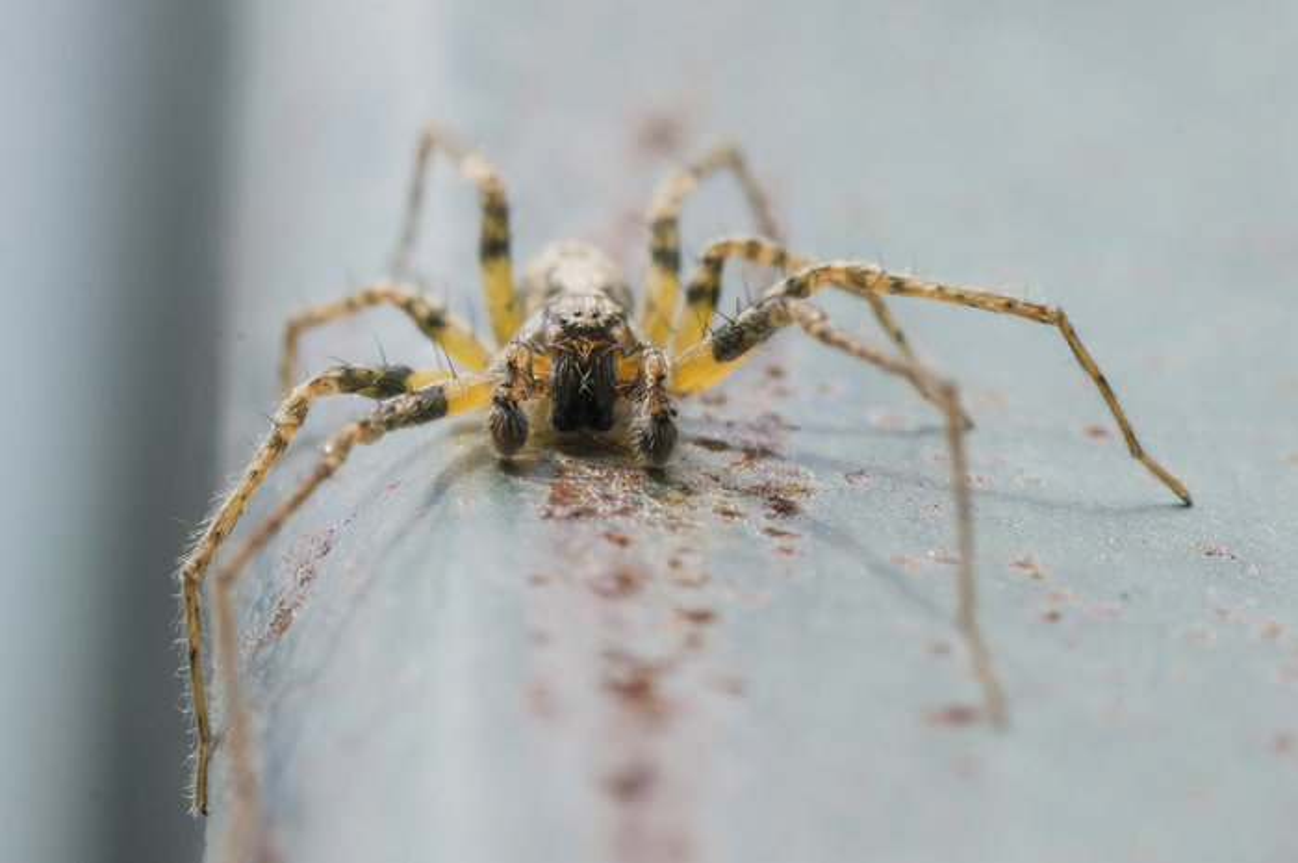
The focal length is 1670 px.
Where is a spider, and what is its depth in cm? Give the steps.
Pixel: (586, 377)
Endpoints: (208, 518), (1061, 310)
Span in pixels = √((1061 − 208)² + (518 − 310)²) = 878 px
Real span ≈ 2.2 cm
Distance from the camera = focal length × real span / span in pixels = 1670 × 2.2 / 878 = 4.2 cm
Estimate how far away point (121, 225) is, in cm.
5.2
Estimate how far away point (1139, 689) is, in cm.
3.0
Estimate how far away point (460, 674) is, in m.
0.029
